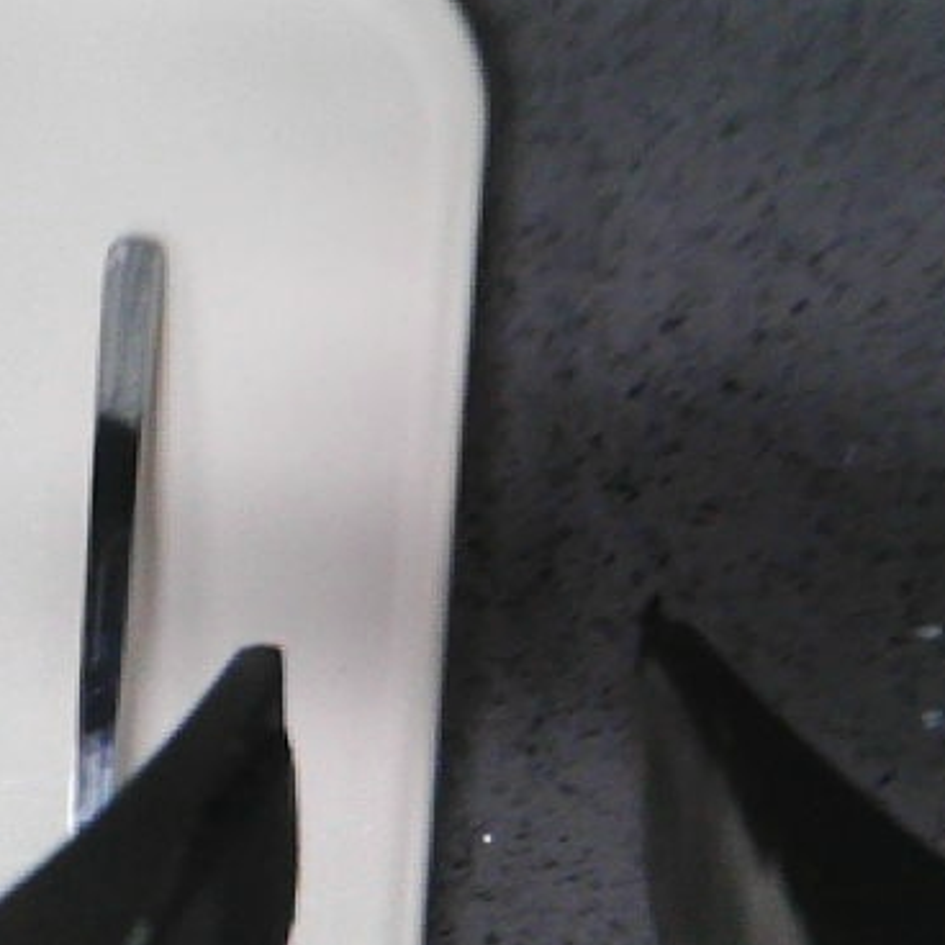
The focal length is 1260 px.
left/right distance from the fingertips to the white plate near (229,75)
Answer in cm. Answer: 3.9 centimetres left
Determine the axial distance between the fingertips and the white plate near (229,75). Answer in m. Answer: about 0.118 metres
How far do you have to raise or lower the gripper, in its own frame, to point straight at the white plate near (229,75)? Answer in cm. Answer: 4.4 centimetres up
